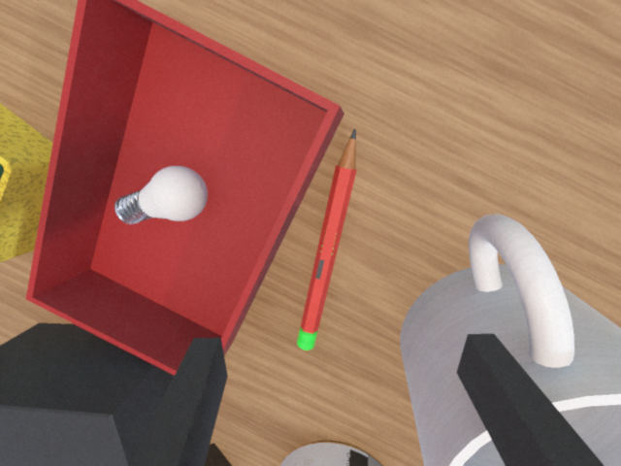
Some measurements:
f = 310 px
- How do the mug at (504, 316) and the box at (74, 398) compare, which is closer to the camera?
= mug
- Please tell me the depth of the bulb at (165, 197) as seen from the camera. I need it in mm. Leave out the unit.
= 129
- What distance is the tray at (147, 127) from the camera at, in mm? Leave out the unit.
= 147
